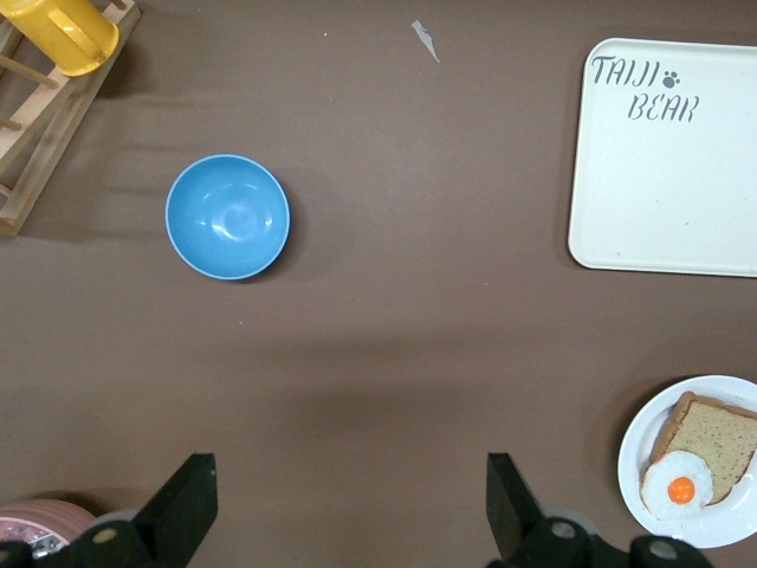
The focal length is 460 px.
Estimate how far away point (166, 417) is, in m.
0.57
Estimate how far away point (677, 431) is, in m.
0.53
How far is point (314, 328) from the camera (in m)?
0.56
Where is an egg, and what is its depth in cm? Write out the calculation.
Location: (677, 484)
Edge pixels: (641, 485), (712, 485)
Size in the image = 712 - 641 = 71 px
True size ~ 8.1 cm
Distance from the camera = focal length * true size / size in the image = 460 * 8.1 / 71 = 52.5 cm
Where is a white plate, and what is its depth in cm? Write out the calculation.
Location: (666, 180)
Edge pixels: (662, 271), (674, 42)
Size in the image = sqrt((674 - 662)**2 + (271 - 42)**2) = 229 px
True size ~ 26.7 cm
Distance from the camera = focal length * true size / size in the image = 460 * 26.7 / 229 = 53.6 cm
